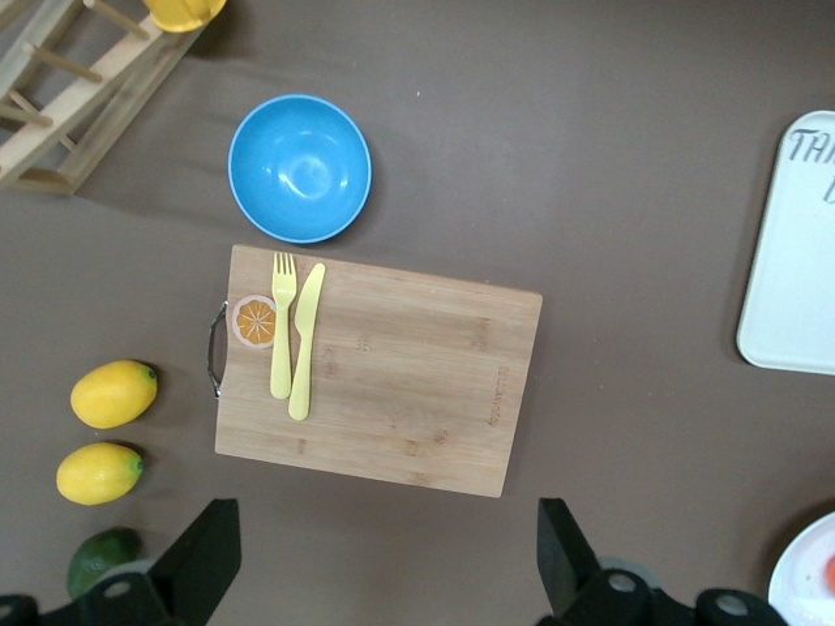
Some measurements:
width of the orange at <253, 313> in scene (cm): 4.5
